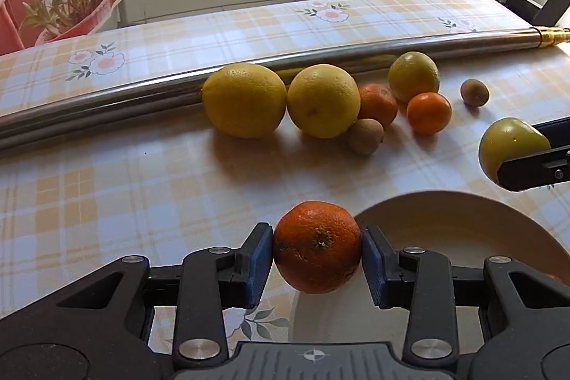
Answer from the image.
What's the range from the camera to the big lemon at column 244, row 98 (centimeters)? 26.9cm.
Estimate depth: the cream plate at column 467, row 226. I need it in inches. 9.8in.
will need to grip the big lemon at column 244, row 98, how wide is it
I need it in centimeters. 6.1cm.
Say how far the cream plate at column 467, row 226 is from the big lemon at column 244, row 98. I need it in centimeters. 17.6cm.
